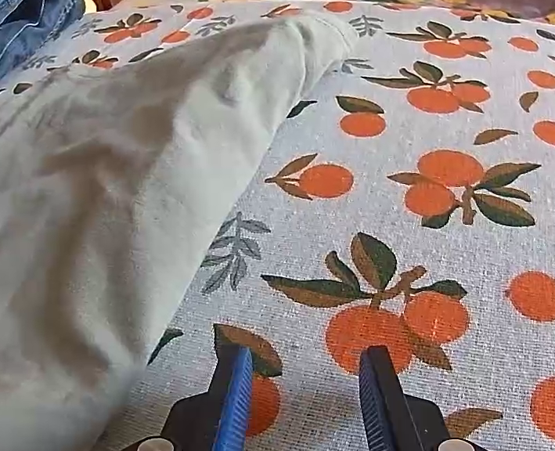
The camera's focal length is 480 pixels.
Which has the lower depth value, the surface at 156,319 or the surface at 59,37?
The surface at 156,319.
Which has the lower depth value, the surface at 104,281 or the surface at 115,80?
The surface at 104,281.
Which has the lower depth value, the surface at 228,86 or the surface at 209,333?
The surface at 209,333.
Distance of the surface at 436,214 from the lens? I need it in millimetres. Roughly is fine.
Approximately 172 millimetres.
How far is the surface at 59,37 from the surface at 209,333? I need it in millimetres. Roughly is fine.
Approximately 332 millimetres.
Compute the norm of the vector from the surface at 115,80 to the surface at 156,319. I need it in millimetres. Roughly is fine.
Approximately 168 millimetres.
